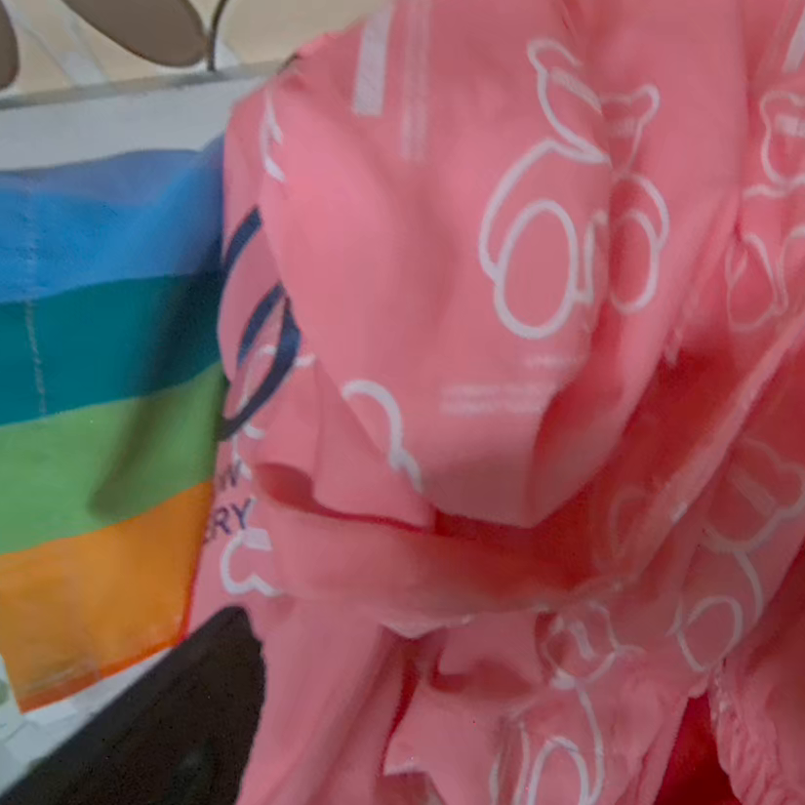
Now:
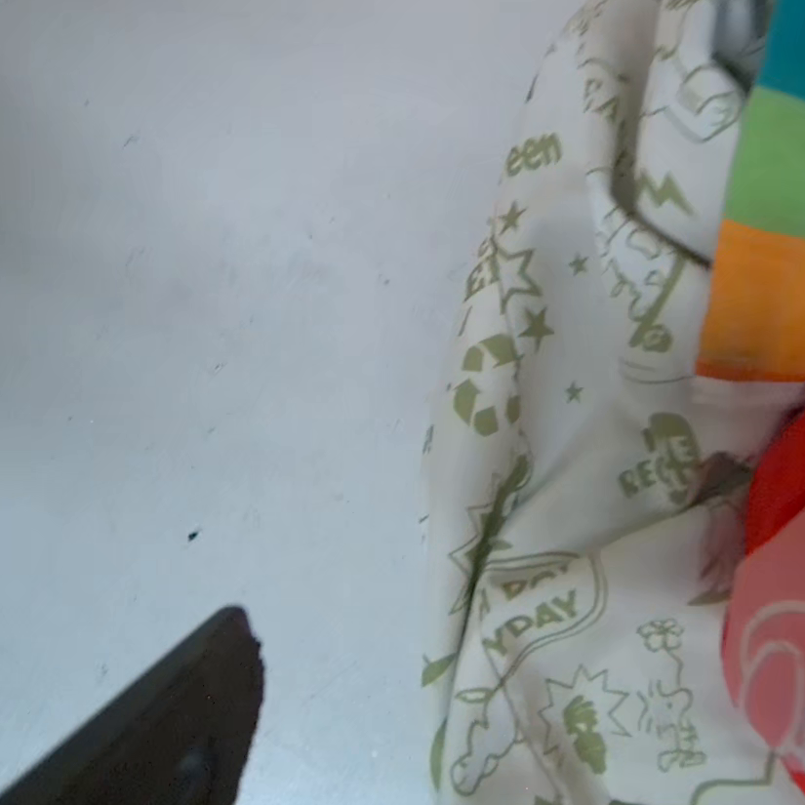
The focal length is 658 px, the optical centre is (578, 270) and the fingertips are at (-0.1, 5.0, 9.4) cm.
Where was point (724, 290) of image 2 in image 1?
[10, 619]
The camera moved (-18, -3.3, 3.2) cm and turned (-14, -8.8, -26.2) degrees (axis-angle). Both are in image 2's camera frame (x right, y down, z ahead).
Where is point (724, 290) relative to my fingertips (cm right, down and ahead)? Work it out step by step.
In image 1: (10, 619)
Lens distortion: small
Without the rotation = (10, 619) rotated by (14, 8.8, 26.2) degrees = (140, 198)
Shift in x = 140 - 724 = -584 px
Pixels from centre = 140 - 578 = -438 px
Depth = (focal length · move right - pixels from centre · move ahead) / shift = (658 · (-18) - (-438) · 3.2) / (-584) = (-11844 - (-1401.6)) / (-584) = -10442.4 / (-584) = 17.9 cm
Right of the camera = (x - centre x) · depth / focal length = (724 - 578) · 17.9 / 658 = 4.0 cm
Down from the camera = (y - centre y) · depth / focal length = (290 - 270) · 17.9 / 658 = 0.5 cm
From the fingertips = (right, down, depth) - fingertips = (4.0, 0.5, 17.9) - (-0.1, 5.0, 9.4) = (4.1, -4.5, 8.5) cm
Between the fingers? no
